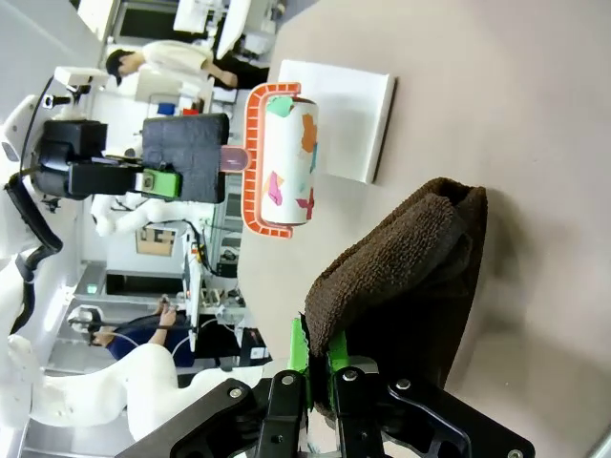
| farther from viewpoint the surface at (80, 216) vs the surface at (598, 216) | The surface at (80, 216). |
| depth to the surface at (215, 290) | 2.3 meters. |
| the surface at (407, 282) vs the surface at (56, 322) nearer | The surface at (407, 282). |
| estimated depth of the surface at (117, 301) | 4.5 meters. |
| line length the surface at (436, 55) to the surface at (407, 282) | 0.2 meters. |
